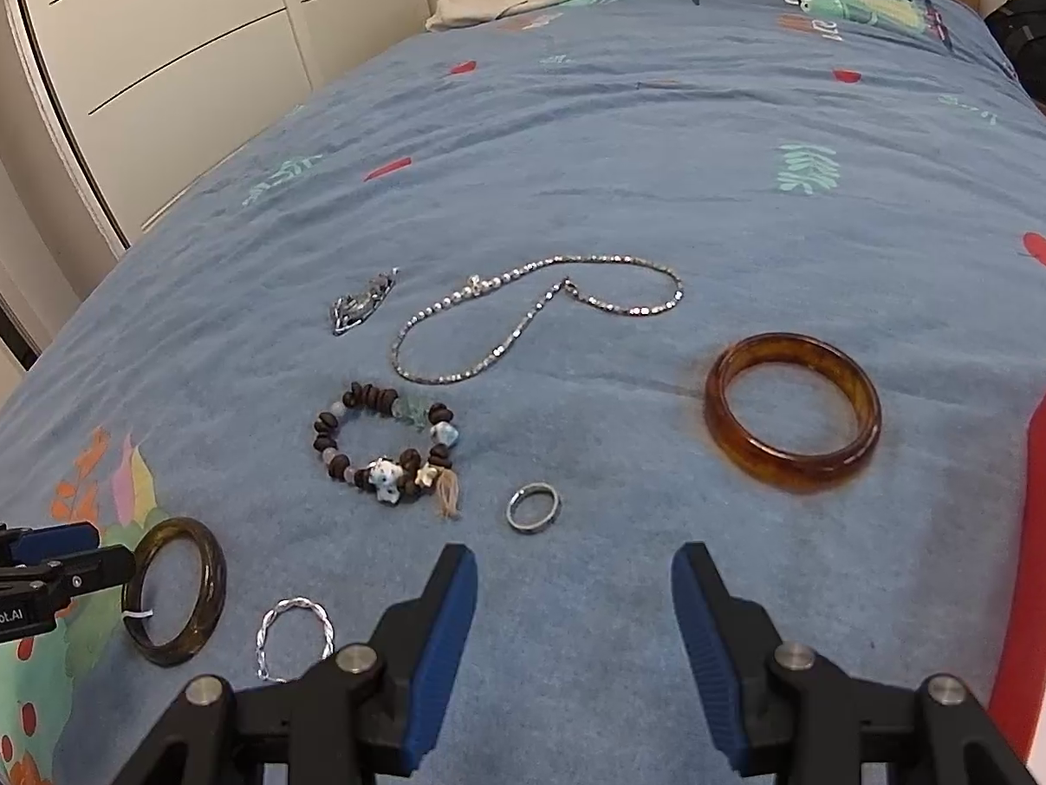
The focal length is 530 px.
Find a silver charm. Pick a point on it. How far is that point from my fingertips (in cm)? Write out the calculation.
Where the fingertips would meet: pixel (577, 564), depth: about 12.9 cm
Silver charm: pixel (477, 284), depth: about 28.3 cm
Ahead = object depth - fingertip depth = 28.3 - 12.9 = 15.4 cm
Right of the fingertips: about -5.3 cm
Down from the fingertips: about -10.9 cm
Straight-line distance = sqrt(ahead^2 + right^2 + down^2) = sqrt(15.4^2 + (-5.3)^2 + (-10.9)^2) = 19.6 cm
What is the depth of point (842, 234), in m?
0.282
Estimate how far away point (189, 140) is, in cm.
85.1
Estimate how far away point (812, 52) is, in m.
0.575
